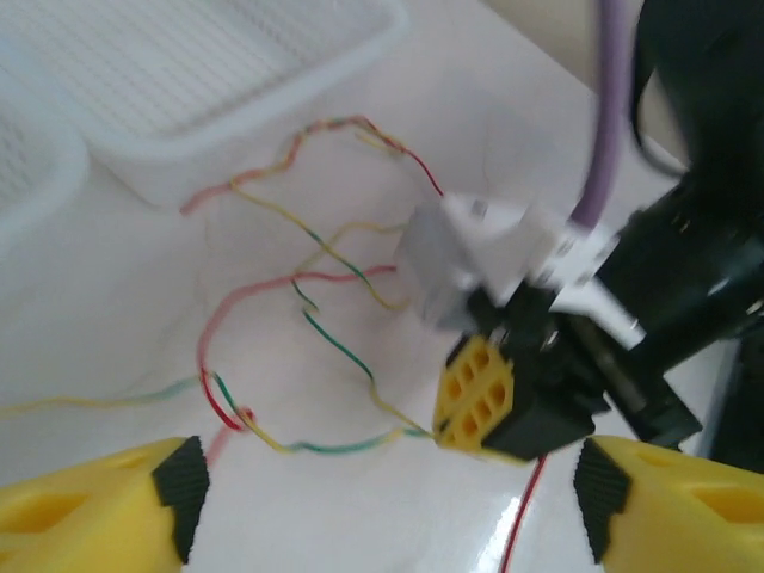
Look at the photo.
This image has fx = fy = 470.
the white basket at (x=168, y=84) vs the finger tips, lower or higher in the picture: Higher
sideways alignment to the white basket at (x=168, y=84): Left by 17.8cm
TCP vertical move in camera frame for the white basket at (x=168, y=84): Up
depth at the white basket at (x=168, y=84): 38.0cm
